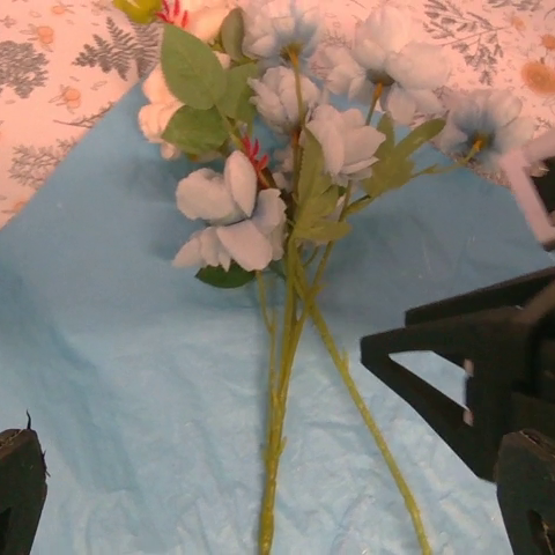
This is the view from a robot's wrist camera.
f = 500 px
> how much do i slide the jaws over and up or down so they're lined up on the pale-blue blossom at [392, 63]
About 73 millimetres to the right and 61 millimetres up.
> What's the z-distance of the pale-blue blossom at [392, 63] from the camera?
Estimated at 302 millimetres.
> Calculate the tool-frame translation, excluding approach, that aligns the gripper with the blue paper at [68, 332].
To center the blue paper at [68, 332] on the tool axis, the gripper moves 117 millimetres to the left and 81 millimetres down.
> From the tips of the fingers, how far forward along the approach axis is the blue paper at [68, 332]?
176 millimetres from the fingertips.
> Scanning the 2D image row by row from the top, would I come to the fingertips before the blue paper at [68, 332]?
No.
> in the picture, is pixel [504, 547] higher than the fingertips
No.
